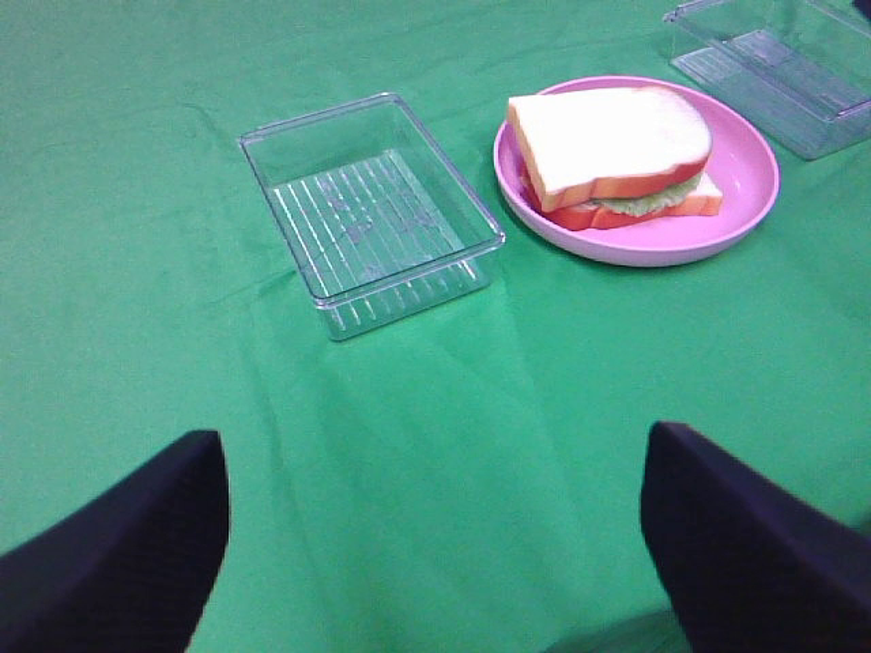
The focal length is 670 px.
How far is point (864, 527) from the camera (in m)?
0.369
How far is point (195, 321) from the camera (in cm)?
45.8
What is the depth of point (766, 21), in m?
0.696
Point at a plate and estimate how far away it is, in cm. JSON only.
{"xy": [742, 163], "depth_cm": 53.3}
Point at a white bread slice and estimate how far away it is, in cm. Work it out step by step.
Pixel: (621, 142)
Edges: (523, 155), (706, 125)
Size in pixels = √((706 − 523)² + (155 − 125)²) = 185 px
Actual size ≈ 13.7 cm
Distance = focal length × actual size ÷ size in pixels = 670 × 13.7 ÷ 185 = 49.6 cm
